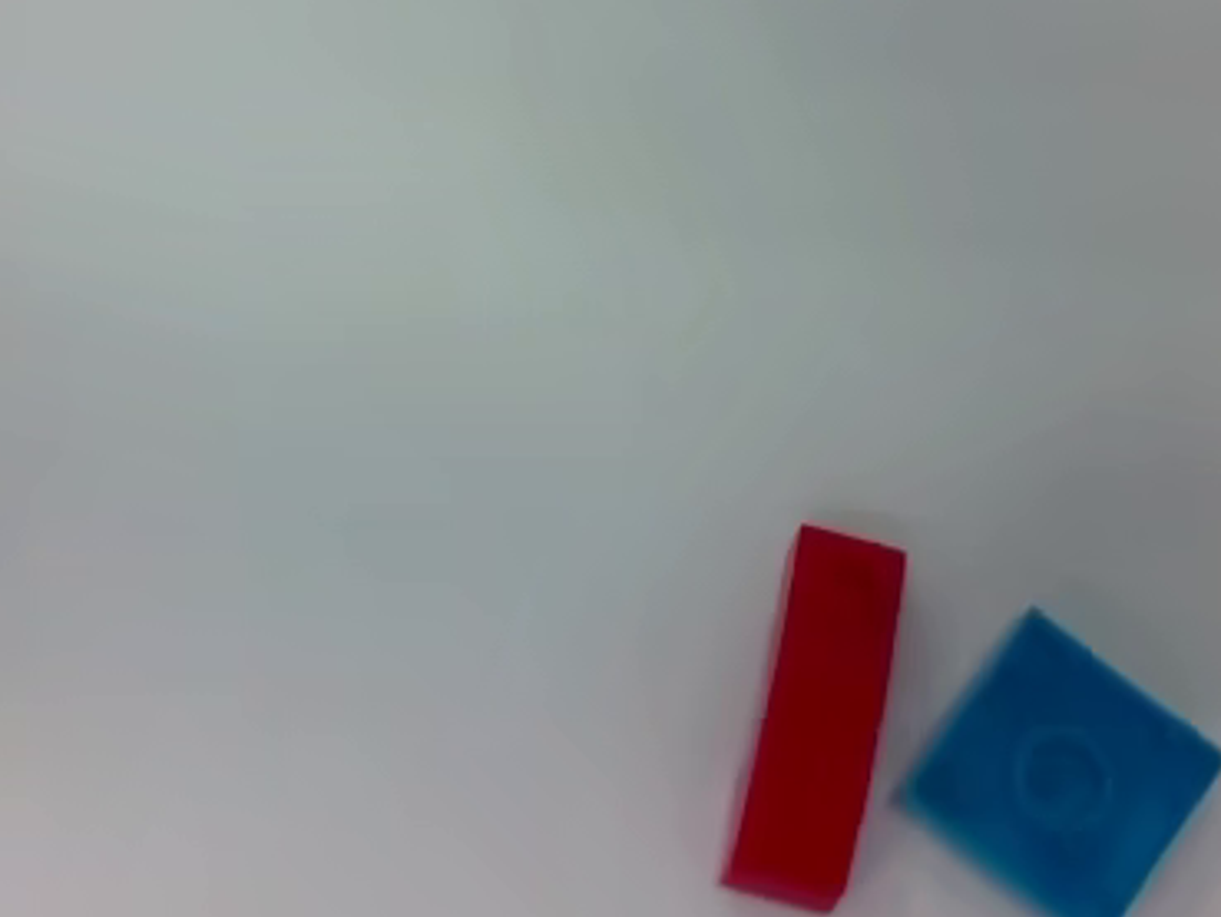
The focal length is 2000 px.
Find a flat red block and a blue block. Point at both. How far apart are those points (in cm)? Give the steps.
Flat red block: at (818, 713), depth ~ 27.8 cm
Blue block: at (1060, 776), depth ~ 27.7 cm
Gap across the image ~ 3.4 cm
Depth gap = 27.8 - 27.7 = 0.1 cm
Total distance = sqrt(gap across the image**2 + depth gap**2) = sqrt(3.4**2 + 0.1**2) = 3.4 cm
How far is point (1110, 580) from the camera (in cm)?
28.8
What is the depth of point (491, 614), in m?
0.286
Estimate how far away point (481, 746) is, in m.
0.281
